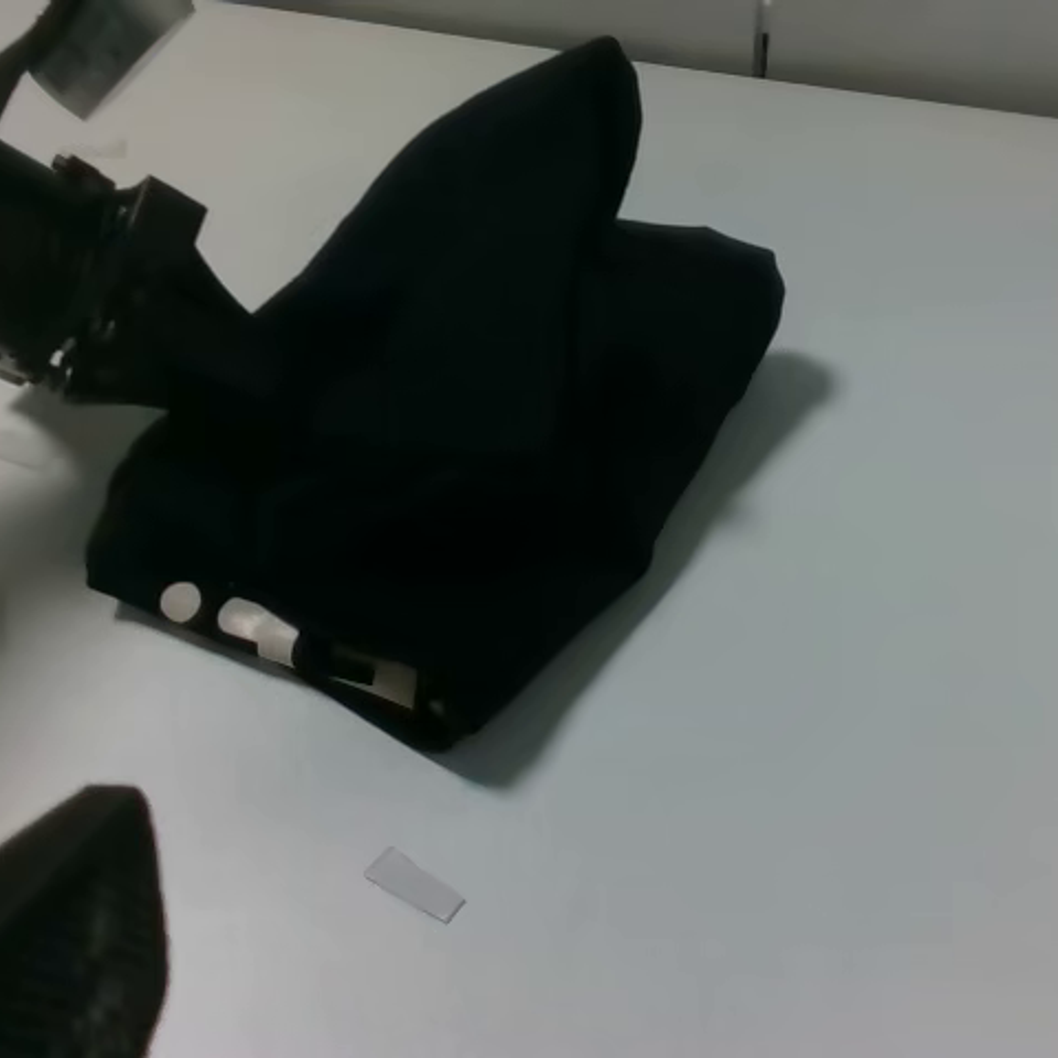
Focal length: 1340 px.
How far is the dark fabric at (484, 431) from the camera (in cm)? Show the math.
Actual size: about 15.5 cm
Edges: (306, 270), (641, 573)
Size in the image = sqrt((641 - 306)^2 + (573 - 270)^2) = 452 px
Distance = focal length * actual size / size in the image = 1340 * 15.5 / 452 = 46.0 cm
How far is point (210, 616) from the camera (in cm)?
44.0
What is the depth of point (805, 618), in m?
0.465
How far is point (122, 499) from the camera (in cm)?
46.1
